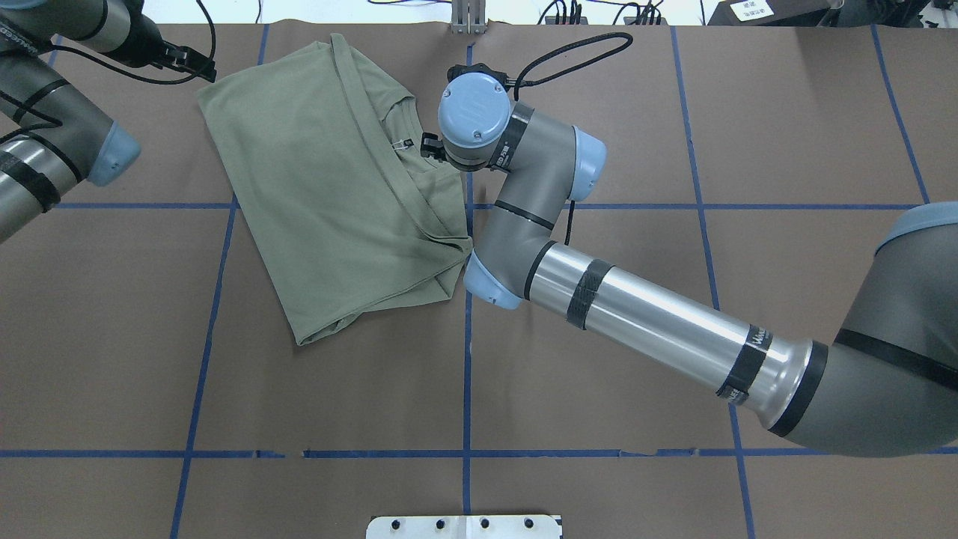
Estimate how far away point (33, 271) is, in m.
0.842
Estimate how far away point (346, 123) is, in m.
0.947
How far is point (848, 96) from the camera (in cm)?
98.4
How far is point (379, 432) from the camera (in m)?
0.764
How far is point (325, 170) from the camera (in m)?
0.907
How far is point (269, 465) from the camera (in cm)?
74.7
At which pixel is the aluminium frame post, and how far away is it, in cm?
(468, 16), 99.1 cm
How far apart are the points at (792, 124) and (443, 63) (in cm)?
66.5
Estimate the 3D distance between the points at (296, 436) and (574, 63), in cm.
83.1
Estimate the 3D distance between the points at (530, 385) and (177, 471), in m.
0.518
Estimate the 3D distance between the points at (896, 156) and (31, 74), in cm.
130.1
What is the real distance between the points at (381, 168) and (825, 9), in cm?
101.8
